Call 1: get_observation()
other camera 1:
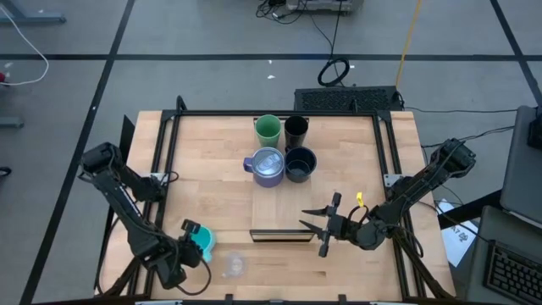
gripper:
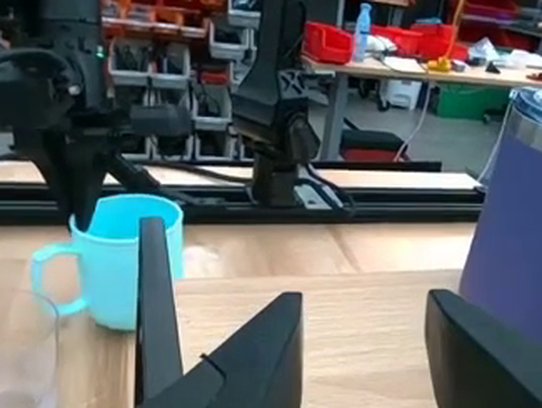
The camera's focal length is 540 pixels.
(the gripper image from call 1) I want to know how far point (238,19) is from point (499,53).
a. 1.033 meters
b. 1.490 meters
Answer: b. 1.490 meters
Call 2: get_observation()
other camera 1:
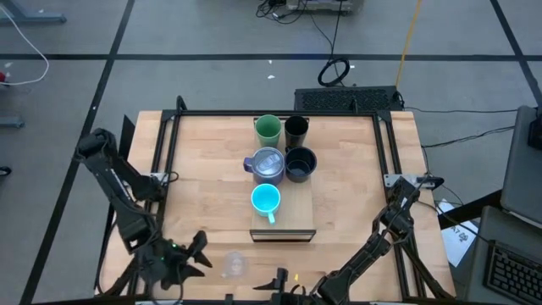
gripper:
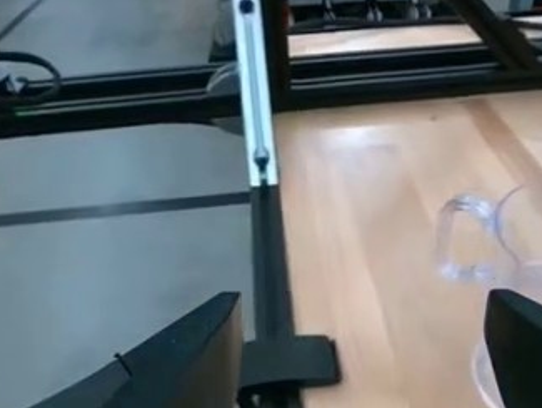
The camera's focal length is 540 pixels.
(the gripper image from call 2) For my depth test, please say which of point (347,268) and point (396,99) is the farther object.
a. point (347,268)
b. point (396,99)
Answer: b. point (396,99)
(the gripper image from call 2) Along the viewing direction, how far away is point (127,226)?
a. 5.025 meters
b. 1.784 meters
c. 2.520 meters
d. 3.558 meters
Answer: b. 1.784 meters
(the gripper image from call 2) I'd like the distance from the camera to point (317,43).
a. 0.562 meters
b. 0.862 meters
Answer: a. 0.562 meters
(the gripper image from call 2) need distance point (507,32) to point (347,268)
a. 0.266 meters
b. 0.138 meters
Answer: a. 0.266 meters
